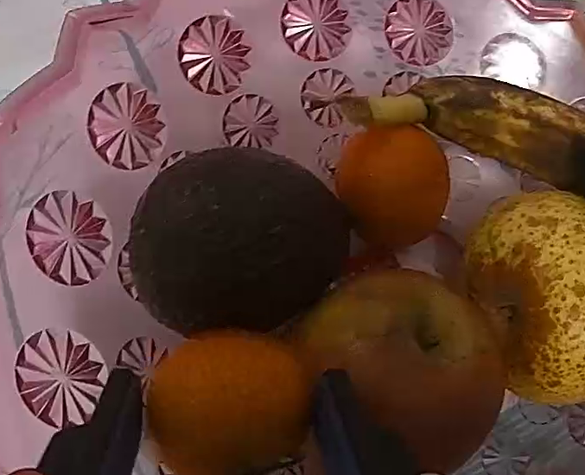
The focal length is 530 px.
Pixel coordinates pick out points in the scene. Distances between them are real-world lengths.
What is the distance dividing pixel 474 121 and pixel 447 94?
0.53 inches

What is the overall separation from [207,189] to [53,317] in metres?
0.057

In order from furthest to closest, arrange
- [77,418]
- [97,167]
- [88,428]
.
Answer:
1. [97,167]
2. [77,418]
3. [88,428]

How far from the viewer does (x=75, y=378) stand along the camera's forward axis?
13.5 cm

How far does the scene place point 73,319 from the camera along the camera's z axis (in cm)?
14.3

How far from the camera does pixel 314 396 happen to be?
4.46 inches

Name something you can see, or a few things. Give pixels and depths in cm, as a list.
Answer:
- browned banana (501, 120): 17.6 cm
- reddish apple (406, 357): 13.2 cm
- dark avocado (238, 241): 13.5 cm
- speckled yellow pear (562, 297): 14.2 cm
- pink plastic fruit tray (17, 150): 13.8 cm

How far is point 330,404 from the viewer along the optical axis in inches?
4.11

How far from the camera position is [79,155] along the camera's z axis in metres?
0.154

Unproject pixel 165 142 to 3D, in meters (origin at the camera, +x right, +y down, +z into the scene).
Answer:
(-0.043, -0.033, 0.177)

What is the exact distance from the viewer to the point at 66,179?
0.150 metres

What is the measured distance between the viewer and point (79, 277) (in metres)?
0.148

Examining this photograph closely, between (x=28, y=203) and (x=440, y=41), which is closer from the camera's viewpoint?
(x=28, y=203)

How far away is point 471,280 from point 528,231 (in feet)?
0.082

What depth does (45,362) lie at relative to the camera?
0.130 meters

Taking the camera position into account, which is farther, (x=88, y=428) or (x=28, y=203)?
(x=28, y=203)

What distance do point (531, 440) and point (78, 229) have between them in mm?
176

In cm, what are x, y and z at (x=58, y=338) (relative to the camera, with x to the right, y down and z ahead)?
(-6.5, 2.8, 13.6)
